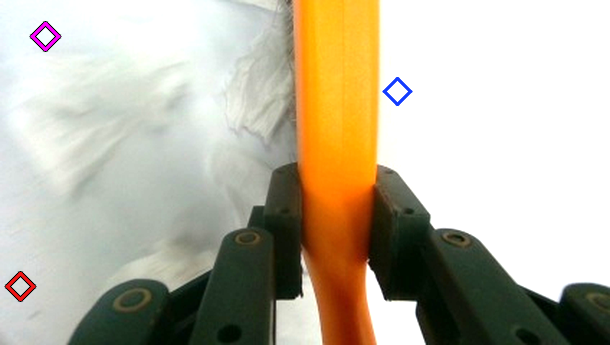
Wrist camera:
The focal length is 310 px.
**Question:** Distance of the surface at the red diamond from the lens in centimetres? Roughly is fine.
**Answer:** 13

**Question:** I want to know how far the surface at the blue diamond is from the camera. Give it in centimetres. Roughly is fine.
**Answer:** 16

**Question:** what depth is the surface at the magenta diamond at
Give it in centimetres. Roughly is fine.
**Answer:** 13

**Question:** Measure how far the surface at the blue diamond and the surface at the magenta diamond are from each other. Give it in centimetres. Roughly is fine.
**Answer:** 16

